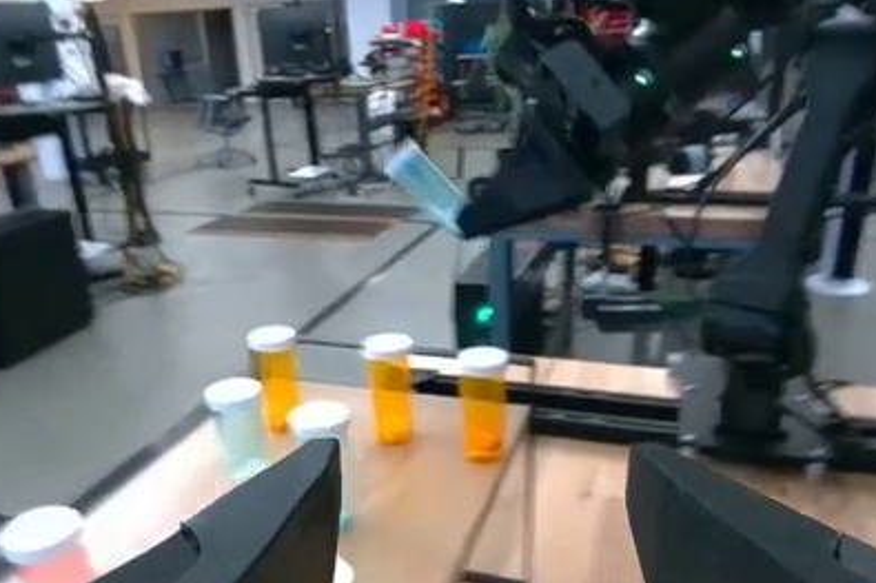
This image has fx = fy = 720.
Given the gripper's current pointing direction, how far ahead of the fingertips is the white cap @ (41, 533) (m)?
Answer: 0.124
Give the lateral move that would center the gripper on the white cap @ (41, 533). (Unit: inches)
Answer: left 6.0
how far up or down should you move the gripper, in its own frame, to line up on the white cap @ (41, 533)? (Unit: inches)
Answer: down 3.7
